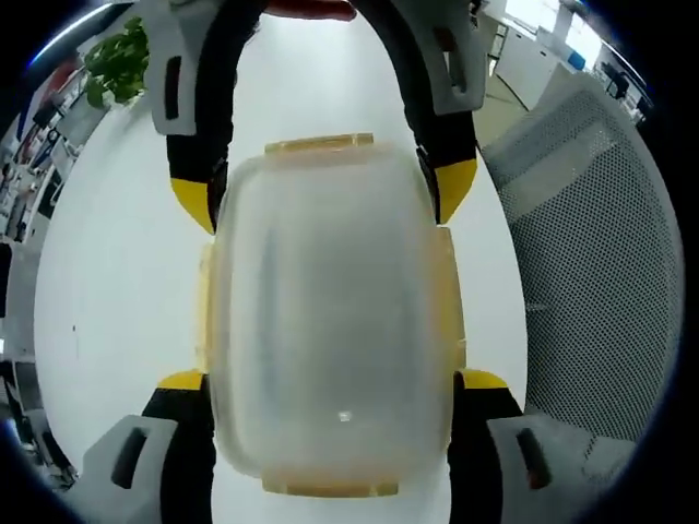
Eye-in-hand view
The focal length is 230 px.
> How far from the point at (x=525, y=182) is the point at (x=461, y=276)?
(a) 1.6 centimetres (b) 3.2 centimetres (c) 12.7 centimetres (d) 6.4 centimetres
c
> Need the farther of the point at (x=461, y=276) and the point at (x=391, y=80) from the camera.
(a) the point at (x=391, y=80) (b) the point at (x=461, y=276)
a
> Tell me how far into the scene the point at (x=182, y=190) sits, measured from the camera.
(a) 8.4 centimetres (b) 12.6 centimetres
a
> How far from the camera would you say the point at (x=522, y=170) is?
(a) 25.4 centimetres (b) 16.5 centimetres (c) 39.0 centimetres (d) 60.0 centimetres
b
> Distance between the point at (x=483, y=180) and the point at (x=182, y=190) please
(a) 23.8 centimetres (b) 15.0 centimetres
a
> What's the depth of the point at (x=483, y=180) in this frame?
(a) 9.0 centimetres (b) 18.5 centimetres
b
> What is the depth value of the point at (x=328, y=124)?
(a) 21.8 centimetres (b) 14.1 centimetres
a
